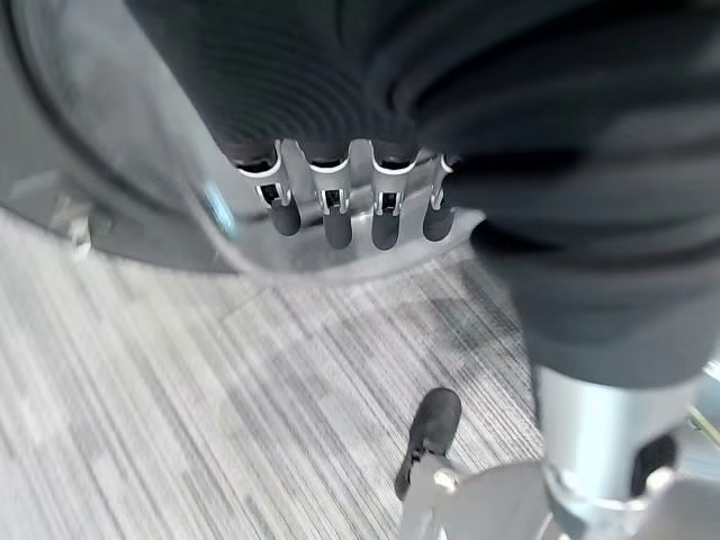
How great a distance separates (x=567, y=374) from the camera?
6.5 cm

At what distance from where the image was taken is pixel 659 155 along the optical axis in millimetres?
41

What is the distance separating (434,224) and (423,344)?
1.448 ft

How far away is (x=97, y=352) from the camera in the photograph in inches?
22.96

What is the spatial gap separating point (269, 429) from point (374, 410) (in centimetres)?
16.7

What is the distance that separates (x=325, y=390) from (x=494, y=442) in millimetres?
270

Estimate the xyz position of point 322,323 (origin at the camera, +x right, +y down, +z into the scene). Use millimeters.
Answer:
(-78, 56, 586)

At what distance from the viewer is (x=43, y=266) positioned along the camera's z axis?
624 mm

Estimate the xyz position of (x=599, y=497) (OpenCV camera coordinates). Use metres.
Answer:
(0.050, 0.045, 0.076)

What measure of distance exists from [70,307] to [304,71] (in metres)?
0.747

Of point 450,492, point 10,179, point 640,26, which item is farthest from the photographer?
point 450,492

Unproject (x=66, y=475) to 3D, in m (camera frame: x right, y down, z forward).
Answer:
(-0.474, 0.291, 0.548)

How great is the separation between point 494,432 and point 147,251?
51.4 centimetres

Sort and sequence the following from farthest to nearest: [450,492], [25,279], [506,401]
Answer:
[25,279] > [506,401] > [450,492]

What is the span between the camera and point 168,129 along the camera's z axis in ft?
0.625

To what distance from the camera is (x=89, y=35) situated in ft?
0.489

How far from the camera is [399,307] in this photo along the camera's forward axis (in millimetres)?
588

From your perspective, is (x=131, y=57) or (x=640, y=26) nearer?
(x=640, y=26)

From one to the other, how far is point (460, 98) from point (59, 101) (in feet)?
0.683

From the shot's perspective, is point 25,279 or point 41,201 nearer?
point 41,201

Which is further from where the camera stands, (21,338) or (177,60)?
(21,338)

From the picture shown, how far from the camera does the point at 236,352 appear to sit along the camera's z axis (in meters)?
0.579

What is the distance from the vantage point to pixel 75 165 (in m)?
0.190
